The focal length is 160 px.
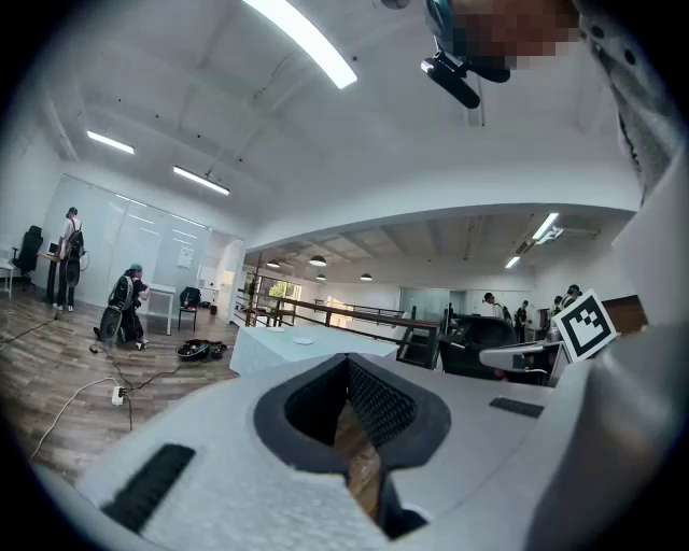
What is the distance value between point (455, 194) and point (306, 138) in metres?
2.66

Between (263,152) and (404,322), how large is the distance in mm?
3888

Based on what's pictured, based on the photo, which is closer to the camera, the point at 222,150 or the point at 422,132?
the point at 422,132

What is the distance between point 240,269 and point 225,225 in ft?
4.09

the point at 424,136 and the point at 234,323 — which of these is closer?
the point at 424,136

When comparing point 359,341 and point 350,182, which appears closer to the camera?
point 359,341

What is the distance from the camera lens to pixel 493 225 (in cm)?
326.2

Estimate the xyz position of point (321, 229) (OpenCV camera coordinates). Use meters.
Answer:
(-0.363, -0.683, 2.480)

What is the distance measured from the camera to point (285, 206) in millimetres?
3429

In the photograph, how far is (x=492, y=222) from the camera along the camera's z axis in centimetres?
317.0

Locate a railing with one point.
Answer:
(355, 322)

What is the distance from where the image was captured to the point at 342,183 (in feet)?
8.08

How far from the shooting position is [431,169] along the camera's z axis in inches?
63.98

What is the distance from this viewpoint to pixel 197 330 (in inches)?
98.41

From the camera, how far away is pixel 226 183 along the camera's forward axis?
327.2 centimetres

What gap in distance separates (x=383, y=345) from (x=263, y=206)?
4.77 metres

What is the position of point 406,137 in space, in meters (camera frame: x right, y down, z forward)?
(0.931, -2.056, 1.938)

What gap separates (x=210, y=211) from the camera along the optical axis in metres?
3.23
